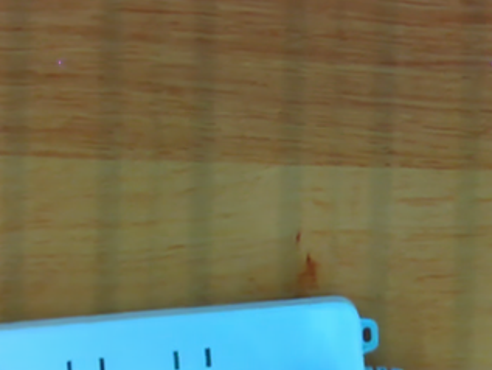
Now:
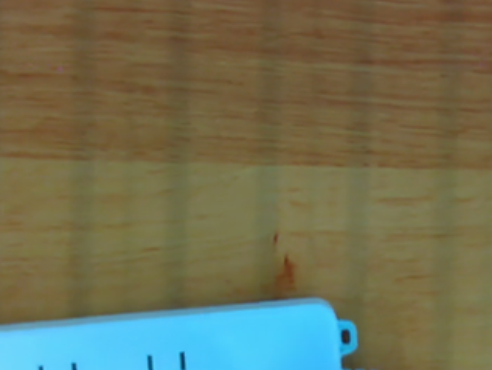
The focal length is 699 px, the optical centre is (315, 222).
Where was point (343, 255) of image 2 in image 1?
[365, 254]
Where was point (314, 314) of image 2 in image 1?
[335, 312]
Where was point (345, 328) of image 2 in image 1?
[366, 326]
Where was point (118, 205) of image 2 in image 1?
[144, 204]
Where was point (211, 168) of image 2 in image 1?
[235, 168]
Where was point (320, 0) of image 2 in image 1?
[344, 2]
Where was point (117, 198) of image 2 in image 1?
[142, 196]
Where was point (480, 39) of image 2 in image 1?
out of view
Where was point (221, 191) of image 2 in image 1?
[244, 191]
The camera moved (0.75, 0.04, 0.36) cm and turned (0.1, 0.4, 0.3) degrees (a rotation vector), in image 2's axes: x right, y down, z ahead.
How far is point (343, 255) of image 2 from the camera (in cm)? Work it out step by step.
In image 1: (365, 254)
Lens distortion: small
With the camera's turn undone = (365, 254) rotated by (-0.1, -0.4, -0.3) degrees = (360, 255)
Shift in x = 360 - 343 = 17 px
Pixels from centre = 360 - 315 = 45 px
Depth = (focal length × move right - pixels from centre × move ahead) / shift = (699 × 0.75 - 45 × 0.36) / 17 = (524.25 - 16.2) / 17 = 508.05 / 17 = 29.9 cm
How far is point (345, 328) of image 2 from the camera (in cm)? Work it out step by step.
In image 1: (366, 326)
Lens distortion: small
With the camera's turn undone = (366, 326) rotated by (-0.1, -0.4, -0.3) degrees = (362, 327)
Shift in x = 362 - 345 = 17 px
Pixels from centre = 362 - 315 = 47 px
Depth = (focal length × move right - pixels from centre × move ahead) / shift = (699 × 0.75 - 47 × 0.36) / 17 = (524.25 - 16.92) / 17 = 507.33 / 17 = 29.8 cm
